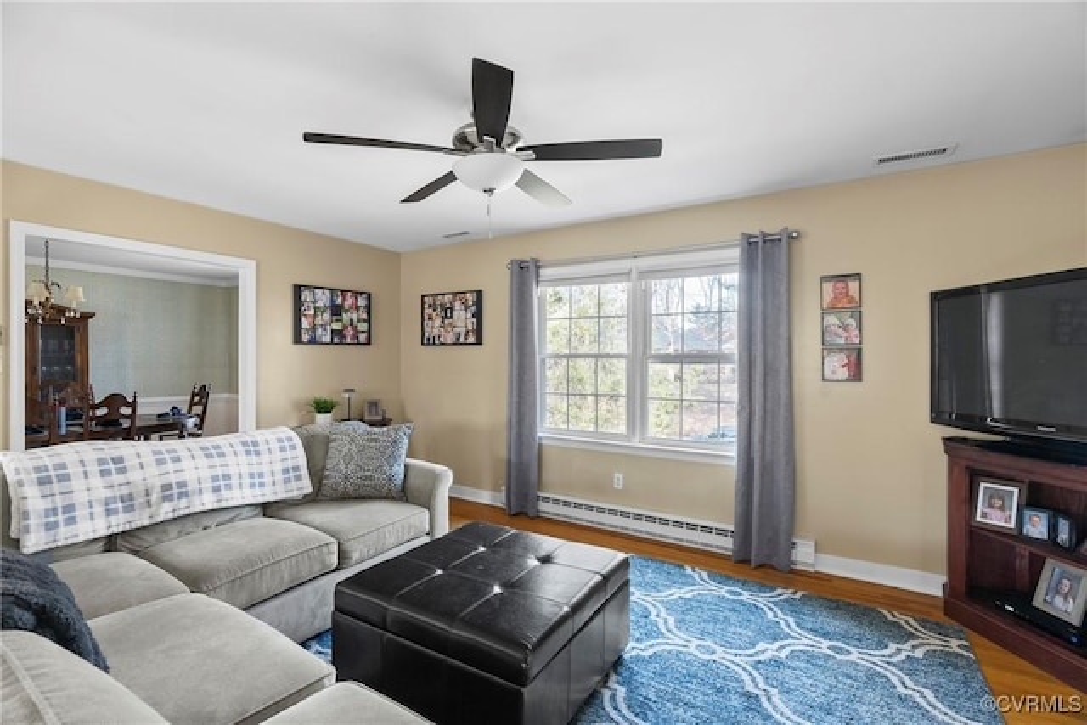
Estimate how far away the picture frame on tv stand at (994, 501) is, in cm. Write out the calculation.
Edges: (996, 479), (996, 529)
True size ≈ 23.9 cm
Apparent size = 529 - 479 = 50 px
Focal length ≈ 510 px
Distance = focal length · true size / apparent size = 510 · 23.9 / 50 = 243.8 cm
